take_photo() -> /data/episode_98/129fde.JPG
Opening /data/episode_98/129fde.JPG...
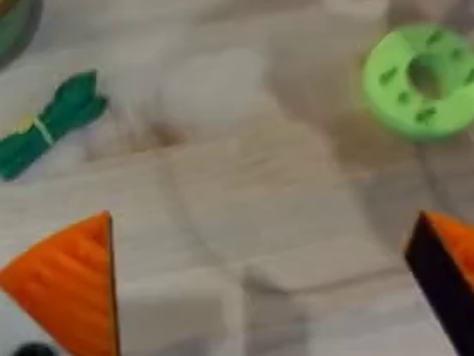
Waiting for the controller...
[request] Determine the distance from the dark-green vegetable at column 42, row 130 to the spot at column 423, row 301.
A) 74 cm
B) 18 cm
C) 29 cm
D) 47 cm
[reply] C)
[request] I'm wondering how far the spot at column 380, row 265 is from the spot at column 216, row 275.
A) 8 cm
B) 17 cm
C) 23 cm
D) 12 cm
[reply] D)
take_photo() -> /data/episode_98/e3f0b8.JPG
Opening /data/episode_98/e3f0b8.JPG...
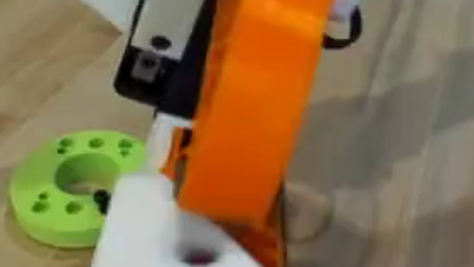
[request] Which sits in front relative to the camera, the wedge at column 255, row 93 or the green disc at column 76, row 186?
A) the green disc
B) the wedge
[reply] B)
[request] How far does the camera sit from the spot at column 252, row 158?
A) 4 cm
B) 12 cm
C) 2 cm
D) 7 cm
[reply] B)
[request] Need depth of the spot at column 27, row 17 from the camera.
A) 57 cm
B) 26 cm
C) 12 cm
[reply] A)
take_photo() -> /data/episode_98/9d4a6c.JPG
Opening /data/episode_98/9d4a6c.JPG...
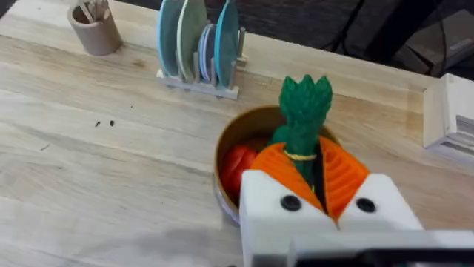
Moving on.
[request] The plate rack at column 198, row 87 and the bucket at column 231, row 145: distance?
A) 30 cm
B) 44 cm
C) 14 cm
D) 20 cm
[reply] C)
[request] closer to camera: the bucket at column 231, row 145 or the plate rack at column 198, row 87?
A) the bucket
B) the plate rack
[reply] A)
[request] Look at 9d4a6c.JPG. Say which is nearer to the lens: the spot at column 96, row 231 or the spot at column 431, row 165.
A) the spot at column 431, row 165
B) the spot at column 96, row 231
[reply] B)
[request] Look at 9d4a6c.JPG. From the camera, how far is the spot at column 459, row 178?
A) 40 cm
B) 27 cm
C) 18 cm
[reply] A)
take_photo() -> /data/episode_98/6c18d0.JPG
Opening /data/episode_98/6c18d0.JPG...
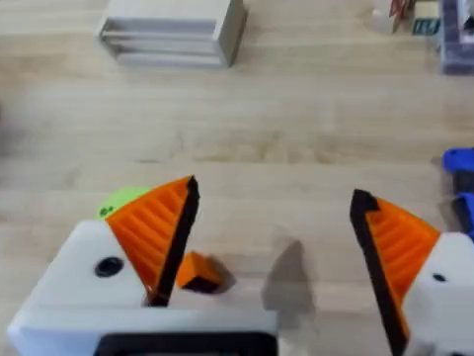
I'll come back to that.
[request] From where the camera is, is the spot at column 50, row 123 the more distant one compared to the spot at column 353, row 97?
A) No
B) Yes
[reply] B)
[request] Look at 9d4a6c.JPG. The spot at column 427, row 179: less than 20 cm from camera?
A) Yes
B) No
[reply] B)
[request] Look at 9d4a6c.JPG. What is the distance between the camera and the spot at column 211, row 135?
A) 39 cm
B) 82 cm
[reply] A)
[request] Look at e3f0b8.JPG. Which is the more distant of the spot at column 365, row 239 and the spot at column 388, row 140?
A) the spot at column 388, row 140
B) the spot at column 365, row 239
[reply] A)
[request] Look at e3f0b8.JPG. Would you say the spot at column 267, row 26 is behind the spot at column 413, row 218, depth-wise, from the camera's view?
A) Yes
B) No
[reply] B)
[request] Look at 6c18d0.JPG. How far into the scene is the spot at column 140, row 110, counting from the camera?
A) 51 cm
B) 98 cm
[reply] A)
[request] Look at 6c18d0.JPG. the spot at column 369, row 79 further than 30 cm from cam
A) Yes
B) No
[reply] A)
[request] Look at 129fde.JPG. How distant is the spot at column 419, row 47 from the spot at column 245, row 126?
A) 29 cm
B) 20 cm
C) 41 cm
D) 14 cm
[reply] D)
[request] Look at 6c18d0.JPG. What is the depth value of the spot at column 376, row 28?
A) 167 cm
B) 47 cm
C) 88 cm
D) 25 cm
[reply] B)
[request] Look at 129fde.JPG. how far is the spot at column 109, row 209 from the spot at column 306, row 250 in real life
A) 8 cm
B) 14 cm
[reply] B)
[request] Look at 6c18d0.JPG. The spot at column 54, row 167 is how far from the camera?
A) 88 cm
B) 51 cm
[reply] B)
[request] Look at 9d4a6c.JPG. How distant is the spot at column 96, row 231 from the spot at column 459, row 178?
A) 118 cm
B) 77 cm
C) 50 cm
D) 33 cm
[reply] C)
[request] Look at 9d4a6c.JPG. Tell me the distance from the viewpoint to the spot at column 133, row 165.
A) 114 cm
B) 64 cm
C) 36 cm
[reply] C)
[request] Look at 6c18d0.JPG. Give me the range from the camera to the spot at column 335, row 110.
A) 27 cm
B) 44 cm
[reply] B)
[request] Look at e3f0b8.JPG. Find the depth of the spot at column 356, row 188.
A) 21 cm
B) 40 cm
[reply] B)
